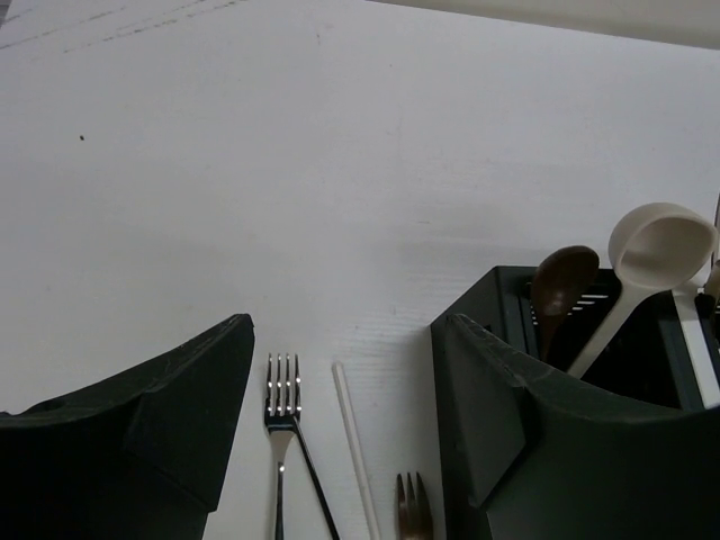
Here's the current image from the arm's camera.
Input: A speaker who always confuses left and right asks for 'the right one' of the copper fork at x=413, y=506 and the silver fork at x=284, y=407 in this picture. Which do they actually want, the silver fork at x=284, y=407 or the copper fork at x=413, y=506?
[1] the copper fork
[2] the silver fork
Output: [2]
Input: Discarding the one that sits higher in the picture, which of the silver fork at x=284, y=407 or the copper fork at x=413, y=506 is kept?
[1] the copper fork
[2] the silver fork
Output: [1]
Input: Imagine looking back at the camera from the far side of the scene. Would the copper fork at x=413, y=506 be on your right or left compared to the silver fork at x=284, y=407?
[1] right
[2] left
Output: [2]
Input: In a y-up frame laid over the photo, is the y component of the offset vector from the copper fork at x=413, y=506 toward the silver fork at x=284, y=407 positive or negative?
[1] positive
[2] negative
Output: [1]
